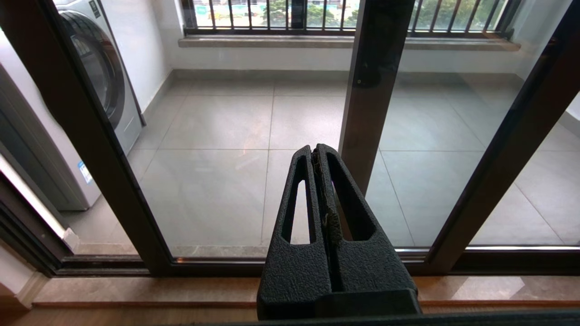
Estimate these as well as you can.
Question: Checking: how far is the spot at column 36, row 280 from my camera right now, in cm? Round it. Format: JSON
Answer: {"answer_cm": 97}

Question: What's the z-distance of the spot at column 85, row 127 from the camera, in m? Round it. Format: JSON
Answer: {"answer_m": 0.60}

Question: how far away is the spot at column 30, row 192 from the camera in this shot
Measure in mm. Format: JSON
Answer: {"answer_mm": 926}

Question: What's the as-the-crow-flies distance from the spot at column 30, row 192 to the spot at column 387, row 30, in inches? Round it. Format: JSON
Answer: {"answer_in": 45}

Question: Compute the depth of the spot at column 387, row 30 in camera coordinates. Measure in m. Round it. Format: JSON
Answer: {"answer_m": 0.45}

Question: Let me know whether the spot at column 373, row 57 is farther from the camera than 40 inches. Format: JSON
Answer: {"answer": false}

